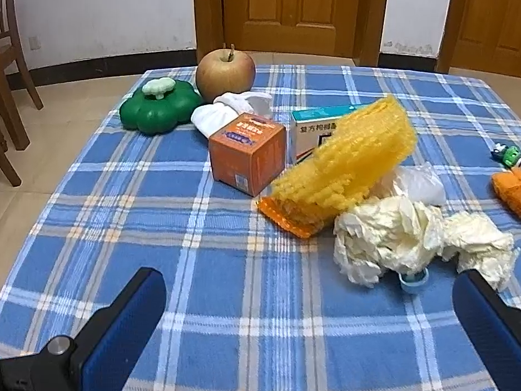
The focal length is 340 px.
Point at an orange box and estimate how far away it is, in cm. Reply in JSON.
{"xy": [248, 160], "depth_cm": 25.3}
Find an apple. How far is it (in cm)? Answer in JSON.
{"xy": [226, 70], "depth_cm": 35.2}
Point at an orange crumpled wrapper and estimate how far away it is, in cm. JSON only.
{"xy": [519, 194], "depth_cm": 25.9}
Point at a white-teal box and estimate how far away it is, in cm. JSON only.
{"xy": [316, 132], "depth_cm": 28.8}
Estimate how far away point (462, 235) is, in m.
0.21
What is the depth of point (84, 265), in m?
0.20
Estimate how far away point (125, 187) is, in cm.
27.2
